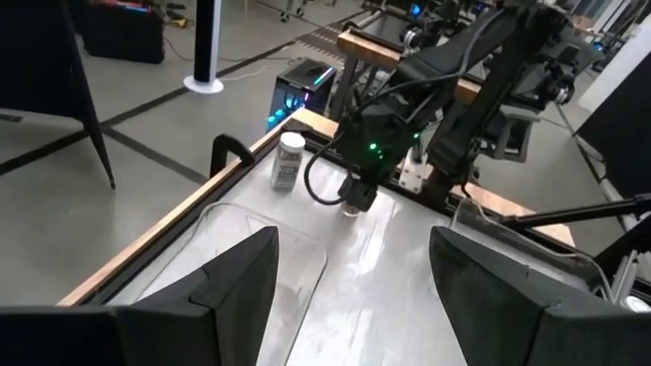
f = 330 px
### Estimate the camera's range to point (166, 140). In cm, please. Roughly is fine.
205 cm.

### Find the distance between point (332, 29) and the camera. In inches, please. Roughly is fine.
193 in.

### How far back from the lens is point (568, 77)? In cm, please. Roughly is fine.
140 cm.

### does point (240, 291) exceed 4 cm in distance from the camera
Yes.

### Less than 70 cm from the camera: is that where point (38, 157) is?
No.

